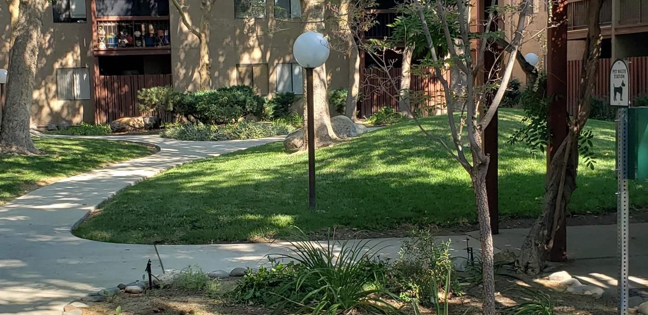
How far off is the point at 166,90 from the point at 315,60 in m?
21.0

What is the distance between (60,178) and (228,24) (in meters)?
18.3

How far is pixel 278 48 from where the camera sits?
112 feet

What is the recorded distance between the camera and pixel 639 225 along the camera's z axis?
37.2 feet

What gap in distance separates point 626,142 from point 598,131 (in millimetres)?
13759

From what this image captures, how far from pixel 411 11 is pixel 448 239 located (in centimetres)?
310

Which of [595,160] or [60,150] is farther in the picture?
[60,150]

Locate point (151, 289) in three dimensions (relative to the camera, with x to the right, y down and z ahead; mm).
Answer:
(-1519, 1158, 8098)

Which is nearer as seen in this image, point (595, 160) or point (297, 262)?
point (297, 262)

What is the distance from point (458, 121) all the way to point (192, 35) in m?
26.2

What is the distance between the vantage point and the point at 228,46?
112 feet

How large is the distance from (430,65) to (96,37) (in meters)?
28.7

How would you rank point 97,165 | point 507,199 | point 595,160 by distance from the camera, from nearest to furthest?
point 507,199 → point 595,160 → point 97,165

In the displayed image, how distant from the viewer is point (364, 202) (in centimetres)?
1221

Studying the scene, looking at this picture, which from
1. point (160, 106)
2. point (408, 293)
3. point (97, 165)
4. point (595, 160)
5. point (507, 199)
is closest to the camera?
point (408, 293)

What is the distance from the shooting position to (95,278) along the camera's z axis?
27.8ft

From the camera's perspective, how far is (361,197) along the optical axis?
12.6 metres

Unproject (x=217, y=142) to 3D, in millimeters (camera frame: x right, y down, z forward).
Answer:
(-3021, -425, 26424)

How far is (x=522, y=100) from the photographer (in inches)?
362

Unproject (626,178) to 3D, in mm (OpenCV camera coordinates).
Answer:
(2209, 163, 7045)

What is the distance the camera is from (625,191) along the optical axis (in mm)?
7165

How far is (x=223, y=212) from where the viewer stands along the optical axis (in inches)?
460
